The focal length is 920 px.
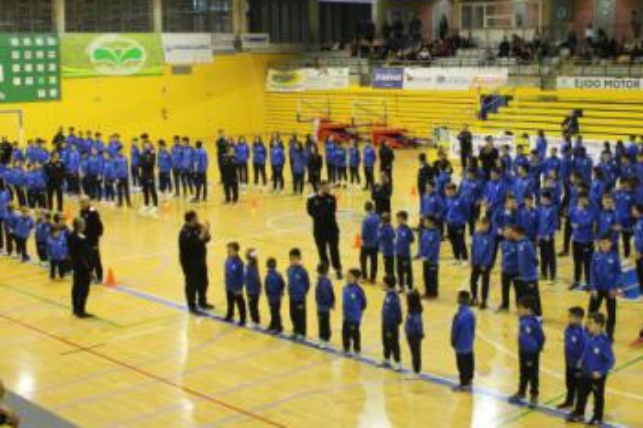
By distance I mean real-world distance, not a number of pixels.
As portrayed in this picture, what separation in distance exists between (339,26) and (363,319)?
34.3 m

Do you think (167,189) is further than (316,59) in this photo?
No

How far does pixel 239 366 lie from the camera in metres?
11.3

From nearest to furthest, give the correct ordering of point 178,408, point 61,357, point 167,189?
point 178,408 < point 61,357 < point 167,189

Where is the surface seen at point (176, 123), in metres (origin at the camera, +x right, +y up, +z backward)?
(-6.05, 3.83, -39.11)

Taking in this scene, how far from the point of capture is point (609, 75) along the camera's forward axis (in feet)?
103

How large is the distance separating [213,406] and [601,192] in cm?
850

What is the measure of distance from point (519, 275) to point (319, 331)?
8.97 ft

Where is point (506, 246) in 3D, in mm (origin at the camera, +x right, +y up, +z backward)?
(2500, -434, -12368)

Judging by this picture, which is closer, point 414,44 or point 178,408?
point 178,408

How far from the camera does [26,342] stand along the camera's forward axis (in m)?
12.5

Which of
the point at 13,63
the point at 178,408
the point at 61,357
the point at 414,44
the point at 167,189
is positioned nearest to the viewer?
the point at 178,408

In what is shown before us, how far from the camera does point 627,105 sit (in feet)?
98.1

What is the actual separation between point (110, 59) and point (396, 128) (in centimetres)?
1166

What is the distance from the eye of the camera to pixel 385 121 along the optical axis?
36.3 metres

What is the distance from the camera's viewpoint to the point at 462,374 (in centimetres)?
1013

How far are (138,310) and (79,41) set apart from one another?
79.1ft

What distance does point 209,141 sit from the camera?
3906 centimetres

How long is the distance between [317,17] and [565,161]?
2702cm

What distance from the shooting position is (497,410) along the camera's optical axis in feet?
31.3

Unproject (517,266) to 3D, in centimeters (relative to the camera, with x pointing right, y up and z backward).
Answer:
(262, -70, -1223)

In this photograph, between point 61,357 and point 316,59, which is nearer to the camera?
point 61,357

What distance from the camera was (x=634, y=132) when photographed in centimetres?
2790
